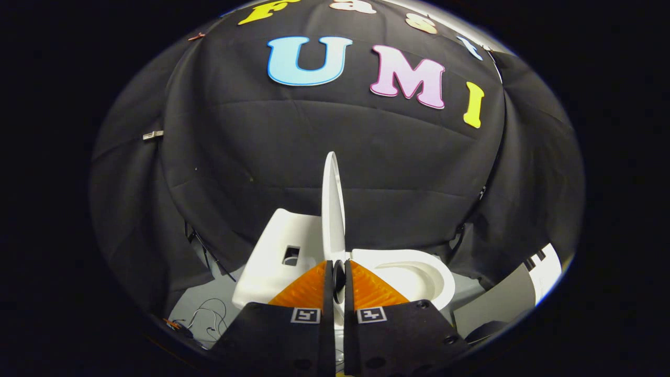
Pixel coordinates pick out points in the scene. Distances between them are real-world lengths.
Input: How far is it from point (x=317, y=103) over to point (x=264, y=286)?
Output: I get 65.2 cm.
Input: What's the length of the vector from point (x=425, y=273) to point (x=421, y=175)?
Output: approx 51.7 cm
Input: Can the camera see the open toilet bowl right now?
Output: Yes.
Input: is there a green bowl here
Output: No.
